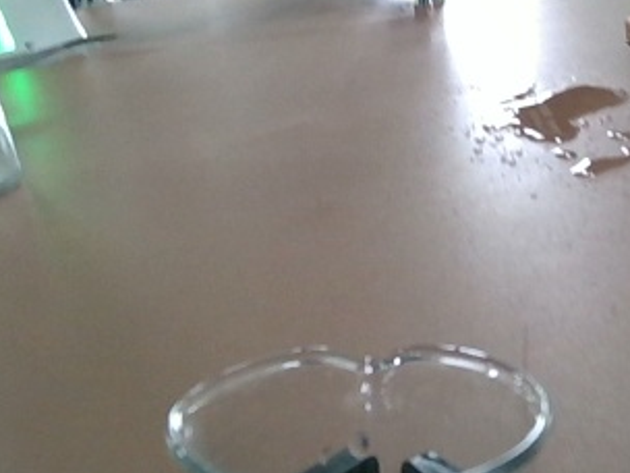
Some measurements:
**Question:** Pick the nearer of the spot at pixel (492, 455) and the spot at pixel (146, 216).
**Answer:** the spot at pixel (492, 455)

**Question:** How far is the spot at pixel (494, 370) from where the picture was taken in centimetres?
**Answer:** approx. 21.4 cm

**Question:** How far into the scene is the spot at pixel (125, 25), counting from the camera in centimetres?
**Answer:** approx. 124.6 cm

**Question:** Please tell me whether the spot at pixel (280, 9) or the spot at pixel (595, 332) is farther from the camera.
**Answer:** the spot at pixel (280, 9)

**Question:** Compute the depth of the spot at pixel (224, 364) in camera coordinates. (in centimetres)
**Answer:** approx. 27.8 cm

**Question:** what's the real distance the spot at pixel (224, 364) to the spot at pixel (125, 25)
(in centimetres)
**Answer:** approx. 106.2 cm

